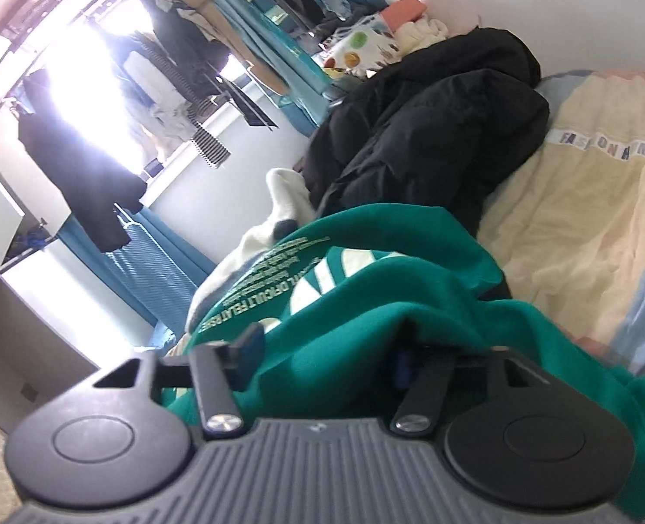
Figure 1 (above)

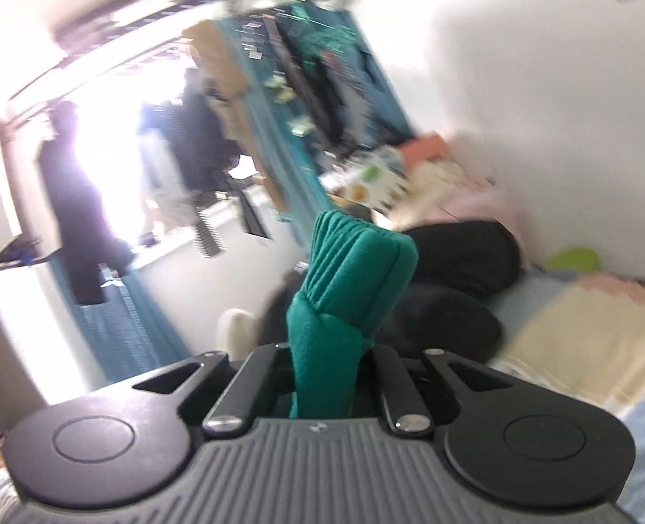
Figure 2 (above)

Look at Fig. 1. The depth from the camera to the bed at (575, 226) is 23.0 centimetres.
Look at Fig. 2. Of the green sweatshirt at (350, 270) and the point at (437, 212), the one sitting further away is the point at (437, 212).
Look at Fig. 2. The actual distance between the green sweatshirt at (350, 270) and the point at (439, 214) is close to 126.4 centimetres.
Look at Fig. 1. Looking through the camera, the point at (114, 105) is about 114.8 centimetres away.
